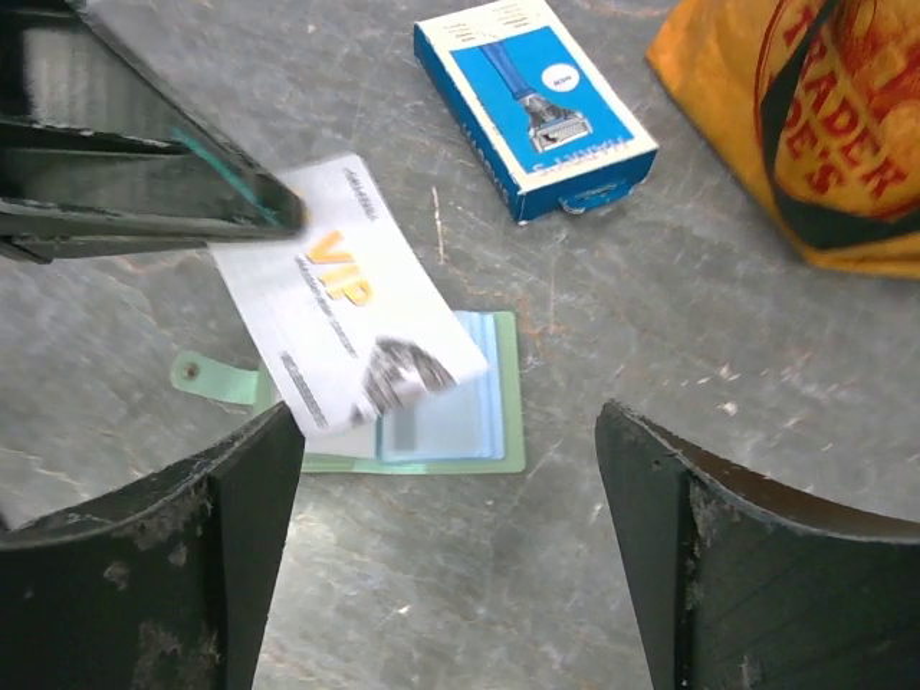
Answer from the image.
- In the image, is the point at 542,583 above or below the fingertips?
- below
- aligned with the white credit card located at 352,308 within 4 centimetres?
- yes
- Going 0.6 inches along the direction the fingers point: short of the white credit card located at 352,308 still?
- yes
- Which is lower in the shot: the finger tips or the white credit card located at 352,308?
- the finger tips
